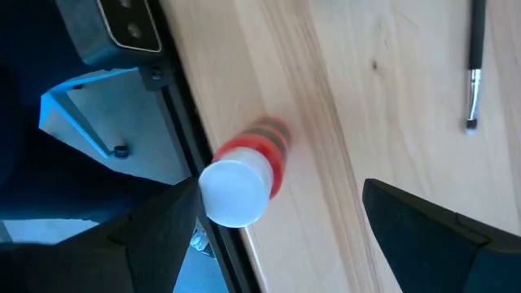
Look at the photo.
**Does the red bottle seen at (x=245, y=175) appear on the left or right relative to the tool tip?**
left

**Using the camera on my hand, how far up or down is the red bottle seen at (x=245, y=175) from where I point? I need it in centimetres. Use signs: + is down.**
-1.2

